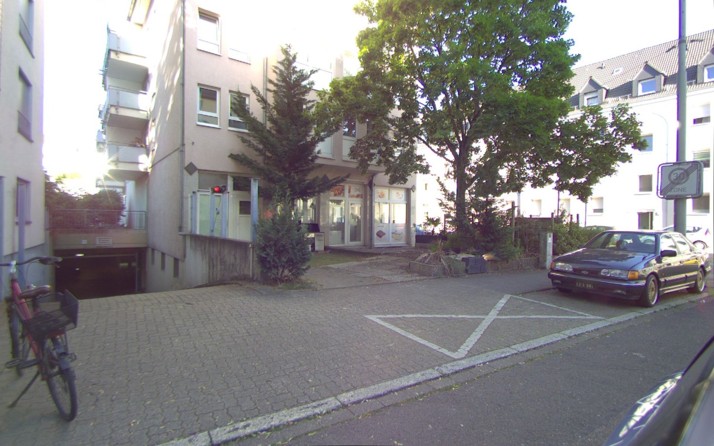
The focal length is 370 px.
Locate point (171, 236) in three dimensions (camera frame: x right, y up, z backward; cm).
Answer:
(-738, -70, -1507)

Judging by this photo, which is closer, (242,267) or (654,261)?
(654,261)

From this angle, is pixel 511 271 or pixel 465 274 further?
pixel 511 271

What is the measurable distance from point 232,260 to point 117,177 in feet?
60.6

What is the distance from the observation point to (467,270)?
982 cm

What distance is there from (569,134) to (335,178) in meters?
8.23

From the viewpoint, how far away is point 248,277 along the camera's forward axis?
27.1ft

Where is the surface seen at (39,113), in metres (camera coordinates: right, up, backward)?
(-11.36, 3.68, -13.40)

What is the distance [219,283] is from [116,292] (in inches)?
677

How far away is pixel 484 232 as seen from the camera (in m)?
10.8

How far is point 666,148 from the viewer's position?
90.5ft

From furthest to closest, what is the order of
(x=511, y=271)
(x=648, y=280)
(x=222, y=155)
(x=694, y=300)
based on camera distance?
(x=222, y=155) → (x=511, y=271) → (x=694, y=300) → (x=648, y=280)

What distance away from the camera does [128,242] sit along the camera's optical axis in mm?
19765

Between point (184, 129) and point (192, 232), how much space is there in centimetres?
364

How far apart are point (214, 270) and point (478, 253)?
7445mm

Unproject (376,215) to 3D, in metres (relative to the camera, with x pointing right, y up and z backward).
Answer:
(1.49, 0.20, -22.26)

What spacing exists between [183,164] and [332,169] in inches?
253

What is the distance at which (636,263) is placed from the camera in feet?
21.9

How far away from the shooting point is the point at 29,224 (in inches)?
477

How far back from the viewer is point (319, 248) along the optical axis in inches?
630

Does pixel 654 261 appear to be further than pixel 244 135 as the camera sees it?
No

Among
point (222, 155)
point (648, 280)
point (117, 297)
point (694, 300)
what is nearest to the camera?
point (648, 280)

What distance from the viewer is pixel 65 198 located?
1862 cm
